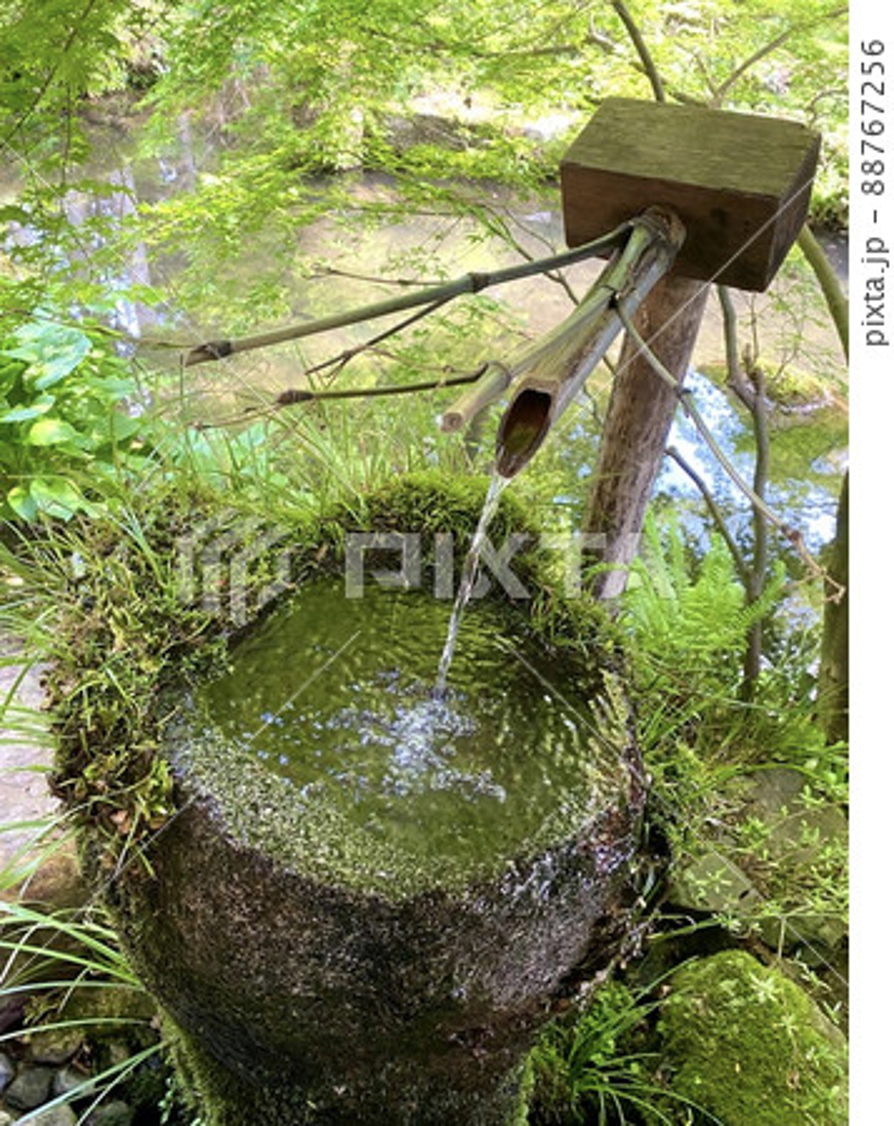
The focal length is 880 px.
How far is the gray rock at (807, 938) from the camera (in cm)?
275.4
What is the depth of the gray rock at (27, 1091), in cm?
214.8
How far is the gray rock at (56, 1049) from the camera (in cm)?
221.5
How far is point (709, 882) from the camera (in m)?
2.501
